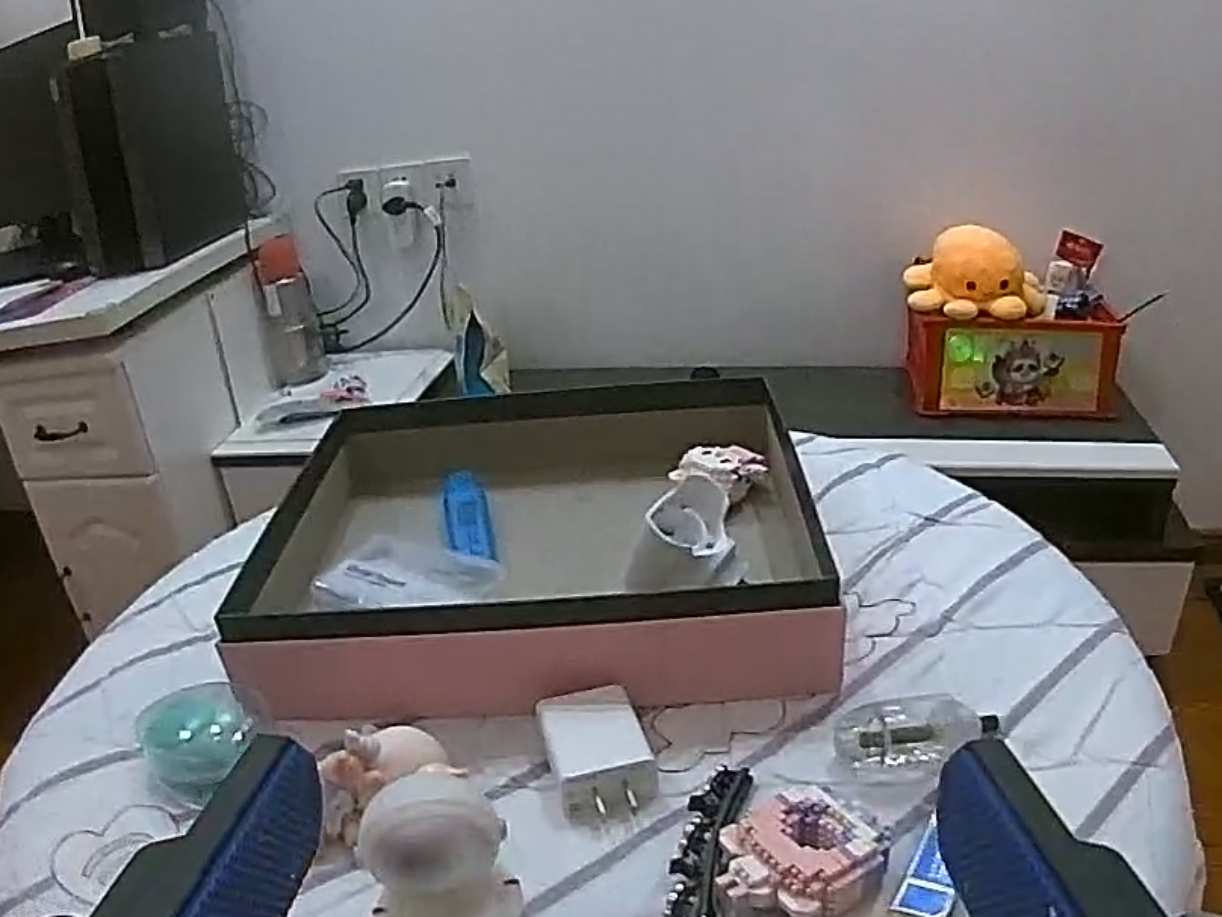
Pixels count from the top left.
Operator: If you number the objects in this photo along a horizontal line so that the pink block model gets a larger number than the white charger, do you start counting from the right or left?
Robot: Left
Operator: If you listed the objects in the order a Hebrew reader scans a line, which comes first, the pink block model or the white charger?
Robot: The pink block model
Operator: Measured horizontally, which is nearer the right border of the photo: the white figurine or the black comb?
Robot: The black comb
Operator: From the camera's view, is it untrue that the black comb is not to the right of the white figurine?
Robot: Yes
